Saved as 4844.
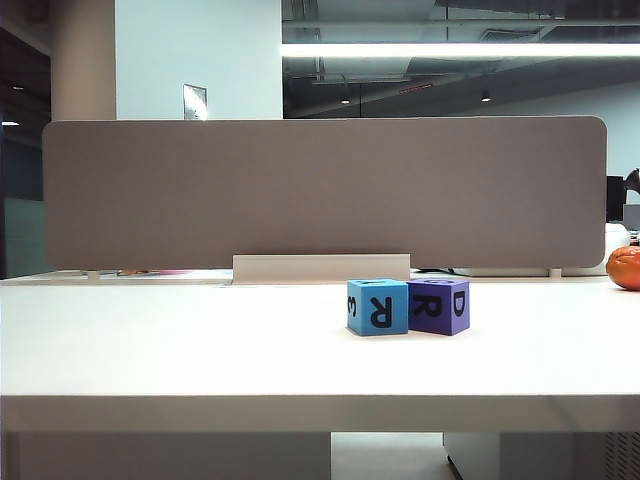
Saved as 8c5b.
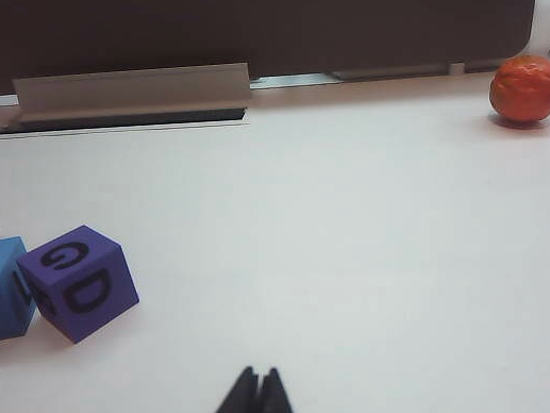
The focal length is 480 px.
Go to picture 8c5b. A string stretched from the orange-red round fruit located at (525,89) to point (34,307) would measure 20.3 in.
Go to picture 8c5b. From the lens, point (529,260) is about 13.8 in away.
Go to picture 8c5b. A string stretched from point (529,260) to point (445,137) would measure 9.2 in.
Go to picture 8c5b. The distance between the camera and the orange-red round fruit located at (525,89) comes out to 20.4 in.
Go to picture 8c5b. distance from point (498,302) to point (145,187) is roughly 14.4 in
